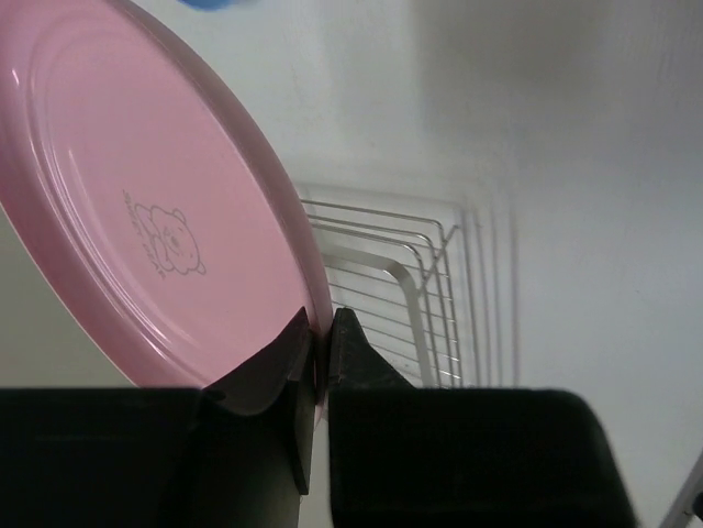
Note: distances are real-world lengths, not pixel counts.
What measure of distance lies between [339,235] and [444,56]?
0.244 m

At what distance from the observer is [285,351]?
0.100m

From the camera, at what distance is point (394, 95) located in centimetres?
35.2

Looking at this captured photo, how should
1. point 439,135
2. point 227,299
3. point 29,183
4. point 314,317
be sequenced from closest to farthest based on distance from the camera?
1. point 314,317
2. point 227,299
3. point 29,183
4. point 439,135

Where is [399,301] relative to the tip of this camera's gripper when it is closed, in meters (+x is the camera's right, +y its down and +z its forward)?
(0.072, 0.024, 0.366)

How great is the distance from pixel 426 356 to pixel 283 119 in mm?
332

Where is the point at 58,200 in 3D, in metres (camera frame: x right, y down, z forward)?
(-0.129, -0.030, 0.193)

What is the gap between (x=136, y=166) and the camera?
0.156 metres

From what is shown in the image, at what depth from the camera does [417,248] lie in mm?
443

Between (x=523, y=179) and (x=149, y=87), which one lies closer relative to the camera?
(x=149, y=87)

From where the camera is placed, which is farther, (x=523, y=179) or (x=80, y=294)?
(x=523, y=179)

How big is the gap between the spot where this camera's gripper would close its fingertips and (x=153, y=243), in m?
0.086

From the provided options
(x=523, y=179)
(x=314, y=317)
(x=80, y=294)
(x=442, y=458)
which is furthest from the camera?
(x=523, y=179)

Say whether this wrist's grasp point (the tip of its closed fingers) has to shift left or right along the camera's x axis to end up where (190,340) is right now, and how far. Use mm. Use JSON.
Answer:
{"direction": "left", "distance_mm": 66}

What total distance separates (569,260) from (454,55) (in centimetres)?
18.2

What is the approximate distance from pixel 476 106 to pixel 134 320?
0.269 metres

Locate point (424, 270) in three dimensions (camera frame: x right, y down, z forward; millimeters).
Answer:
(86, 2, 456)

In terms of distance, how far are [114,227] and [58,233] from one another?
3.4cm

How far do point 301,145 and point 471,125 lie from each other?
19.4 cm

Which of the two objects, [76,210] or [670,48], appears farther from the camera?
[670,48]

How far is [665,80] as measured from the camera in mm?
240

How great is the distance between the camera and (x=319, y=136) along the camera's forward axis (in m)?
0.434

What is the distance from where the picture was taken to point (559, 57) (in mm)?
265

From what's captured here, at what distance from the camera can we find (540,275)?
369 mm

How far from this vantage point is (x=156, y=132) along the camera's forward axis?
13.6cm

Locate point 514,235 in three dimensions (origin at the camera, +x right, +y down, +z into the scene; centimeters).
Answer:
(14.5, -2.7, 36.3)

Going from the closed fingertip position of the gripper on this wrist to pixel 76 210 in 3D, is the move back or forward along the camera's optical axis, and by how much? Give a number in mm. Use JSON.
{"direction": "forward", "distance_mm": 46}
